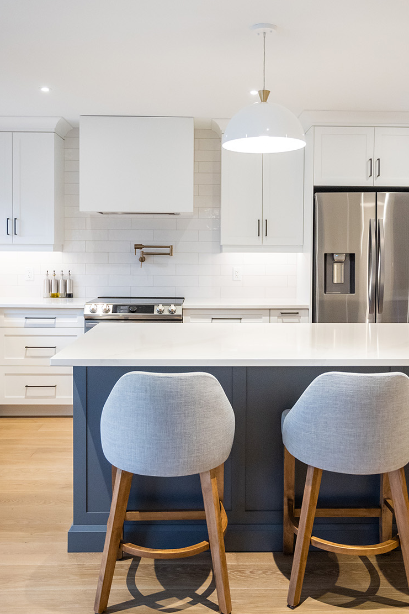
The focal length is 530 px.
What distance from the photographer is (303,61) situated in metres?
2.88

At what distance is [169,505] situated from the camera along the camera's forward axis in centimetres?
231

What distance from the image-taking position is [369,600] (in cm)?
202

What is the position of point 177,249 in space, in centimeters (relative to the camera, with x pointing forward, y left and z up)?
(473, 24, 52)

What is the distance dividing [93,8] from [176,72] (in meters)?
0.91

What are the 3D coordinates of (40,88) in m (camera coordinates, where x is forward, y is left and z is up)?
(3.48, 1.09, 1.45)

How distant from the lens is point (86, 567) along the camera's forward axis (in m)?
2.25

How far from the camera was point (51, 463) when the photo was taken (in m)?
3.39

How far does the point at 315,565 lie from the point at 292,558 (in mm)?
104

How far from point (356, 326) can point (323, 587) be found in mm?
1319

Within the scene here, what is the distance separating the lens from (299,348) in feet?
7.36

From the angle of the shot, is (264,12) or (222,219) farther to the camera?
(222,219)

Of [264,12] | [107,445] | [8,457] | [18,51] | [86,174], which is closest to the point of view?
[107,445]

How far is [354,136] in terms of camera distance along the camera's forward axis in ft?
13.2

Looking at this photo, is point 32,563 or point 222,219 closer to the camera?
point 32,563

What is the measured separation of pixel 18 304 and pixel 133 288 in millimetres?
1002

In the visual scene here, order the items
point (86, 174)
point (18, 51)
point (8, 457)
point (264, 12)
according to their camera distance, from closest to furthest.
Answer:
point (264, 12), point (18, 51), point (8, 457), point (86, 174)

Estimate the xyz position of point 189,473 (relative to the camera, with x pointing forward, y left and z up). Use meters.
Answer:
(1.83, 0.05, -0.56)

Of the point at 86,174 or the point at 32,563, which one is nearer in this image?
the point at 32,563

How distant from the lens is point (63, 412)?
4.41m

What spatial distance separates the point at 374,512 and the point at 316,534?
0.91ft

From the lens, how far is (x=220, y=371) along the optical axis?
90.6 inches

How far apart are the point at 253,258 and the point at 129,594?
125 inches
